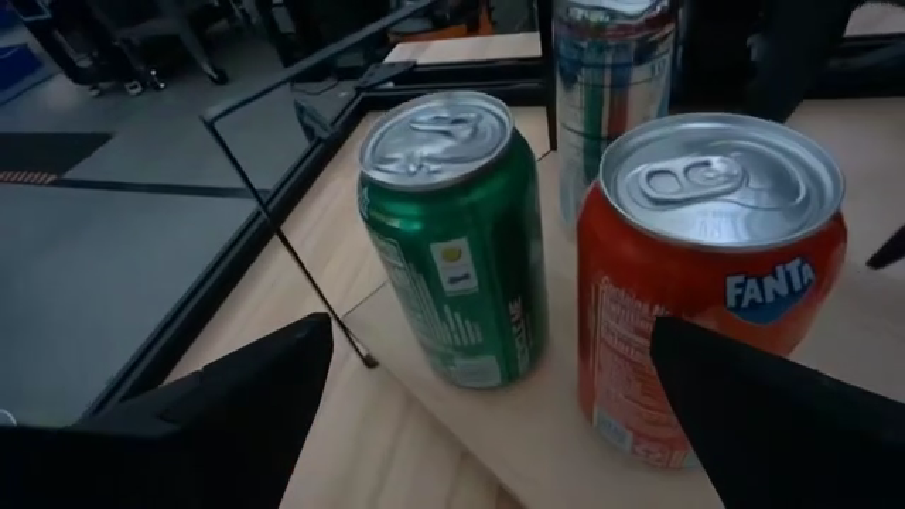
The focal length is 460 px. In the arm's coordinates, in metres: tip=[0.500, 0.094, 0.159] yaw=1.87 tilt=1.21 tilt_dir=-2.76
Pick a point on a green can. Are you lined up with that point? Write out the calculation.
Green can: pixel (453, 242)
Going straight down, the gripper lands: below the picture
Gap right in the picture ≈ -0.012 m
Gap up in the picture ≈ 0.042 m
Picture right, in the arm's axes = (cos(yaw), sin(yaw)) = (cos(1.87), sin(1.87)) = (-0.295, 0.956)
Picture up, in the arm's axes = (-sin(yaw), cos(yaw)) = (-0.956, -0.295)
Move = gap right × picture right + gap up × picture up = -0.012 × (-0.295, 0.956) + 0.042 × (-0.956, -0.295) = (-0.037, -0.024) m
New position = tip + move = (0.500, 0.094) + (-0.037, -0.024) = (0.463, 0.070) m
Distance to move = √((-0.037)² + (-0.024)²) = 0.044 m
Lined up (within 0.02 m)? 0.044 ≥ 0.02, so no
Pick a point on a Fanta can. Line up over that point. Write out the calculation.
Fanta can: pixel (709, 283)
Going straight down, the gripper lands: below the picture
Gap right in the picture ≈ 0.050 m
Gap up in the picture ≈ 0.006 m
Picture right, in the arm's axes = (cos(yaw), sin(yaw)) = (cos(1.87), sin(1.87)) = (-0.295, 0.956)
Picture up, in the arm's axes = (-sin(yaw), cos(yaw)) = (-0.956, -0.295)
Move = gap right × picture right + gap up × picture up = 0.050 × (-0.295, 0.956) + 0.006 × (-0.956, -0.295) = (-0.020, 0.046) m
New position = tip + move = (0.500, 0.094) + (-0.020, 0.046) = (0.480, 0.140) m
Distance to move = √((-0.020)² + 0.046²) = 0.050 m
Lined up already (within 0.02 m)? 0.050 ≥ 0.02, so no
